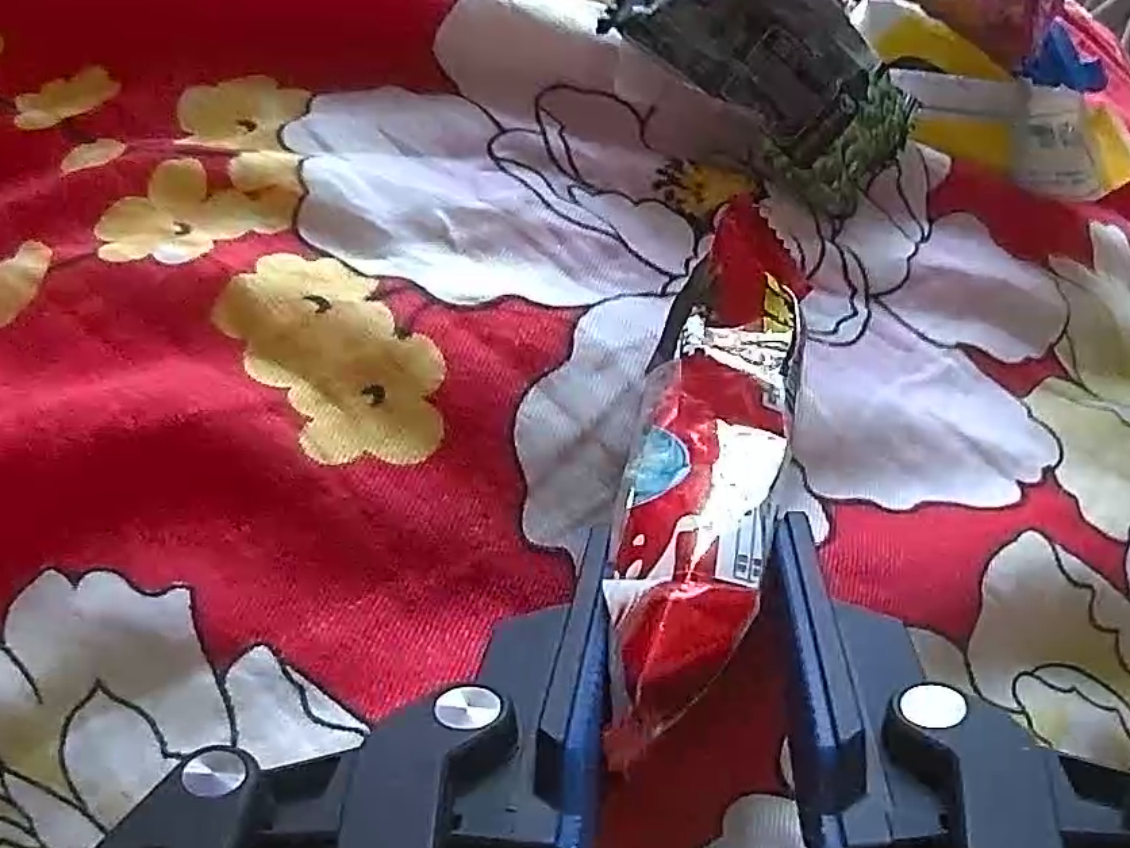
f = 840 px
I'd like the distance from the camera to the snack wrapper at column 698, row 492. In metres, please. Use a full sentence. From the lens, the snack wrapper at column 698, row 492 is about 0.114 metres away.
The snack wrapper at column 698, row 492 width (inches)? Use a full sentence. Side to side, the width of the snack wrapper at column 698, row 492 is about 0.9 inches.
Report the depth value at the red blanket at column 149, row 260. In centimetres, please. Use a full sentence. The estimated depth of the red blanket at column 149, row 260 from the camera is 11.8 centimetres.
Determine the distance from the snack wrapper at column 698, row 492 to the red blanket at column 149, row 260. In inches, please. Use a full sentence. distance from the snack wrapper at column 698, row 492 to the red blanket at column 149, row 260 is roughly 3.9 inches
